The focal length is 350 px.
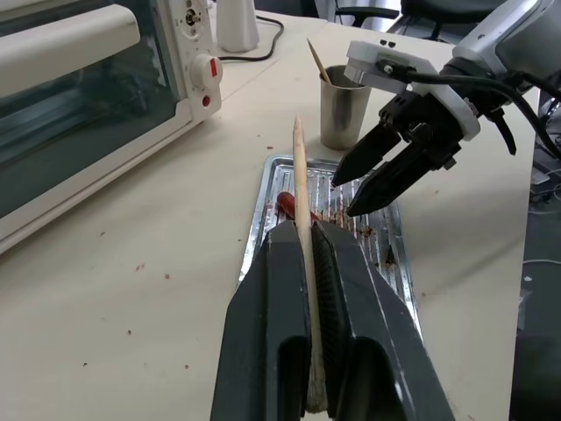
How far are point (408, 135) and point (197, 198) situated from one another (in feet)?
0.72

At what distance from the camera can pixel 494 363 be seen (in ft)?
0.82

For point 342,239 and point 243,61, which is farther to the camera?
point 243,61

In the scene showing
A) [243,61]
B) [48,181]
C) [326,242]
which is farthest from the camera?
[243,61]

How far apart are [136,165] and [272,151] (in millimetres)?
161

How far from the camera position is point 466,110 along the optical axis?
0.24 m

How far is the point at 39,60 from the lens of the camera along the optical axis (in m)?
0.23

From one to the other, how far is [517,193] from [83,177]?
444mm

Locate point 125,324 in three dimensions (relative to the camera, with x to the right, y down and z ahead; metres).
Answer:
(-0.119, 0.087, 0.271)

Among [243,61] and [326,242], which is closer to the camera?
[326,242]

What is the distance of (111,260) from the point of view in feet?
1.03

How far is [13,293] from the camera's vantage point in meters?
0.29

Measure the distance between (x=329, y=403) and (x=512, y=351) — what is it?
0.26 m

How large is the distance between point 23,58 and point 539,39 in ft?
1.17

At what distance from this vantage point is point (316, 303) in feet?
0.26

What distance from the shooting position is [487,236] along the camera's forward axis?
0.33 meters

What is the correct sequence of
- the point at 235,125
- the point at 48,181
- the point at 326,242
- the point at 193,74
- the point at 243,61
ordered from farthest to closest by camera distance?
the point at 243,61, the point at 235,125, the point at 193,74, the point at 48,181, the point at 326,242

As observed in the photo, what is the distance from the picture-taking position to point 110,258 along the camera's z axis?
31.6 centimetres

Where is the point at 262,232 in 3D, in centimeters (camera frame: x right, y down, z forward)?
(-1.4, 1.8, 32.3)

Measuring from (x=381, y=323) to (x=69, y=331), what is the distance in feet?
0.92

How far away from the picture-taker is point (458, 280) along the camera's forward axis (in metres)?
0.30

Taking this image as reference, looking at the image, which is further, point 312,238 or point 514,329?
point 514,329

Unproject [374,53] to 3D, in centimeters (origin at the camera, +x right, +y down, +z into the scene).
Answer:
(7.2, -11.8, 25.3)
